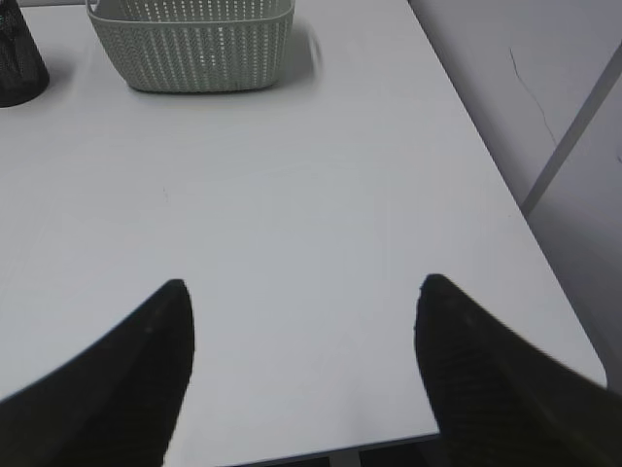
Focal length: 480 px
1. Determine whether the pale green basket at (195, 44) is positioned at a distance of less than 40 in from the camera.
yep
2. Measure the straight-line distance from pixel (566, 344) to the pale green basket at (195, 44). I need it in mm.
403 mm
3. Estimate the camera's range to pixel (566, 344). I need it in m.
0.350 m
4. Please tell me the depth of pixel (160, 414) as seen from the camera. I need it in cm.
9.7 cm
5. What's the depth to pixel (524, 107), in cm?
43.4 cm
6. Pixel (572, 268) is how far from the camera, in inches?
15.5 in
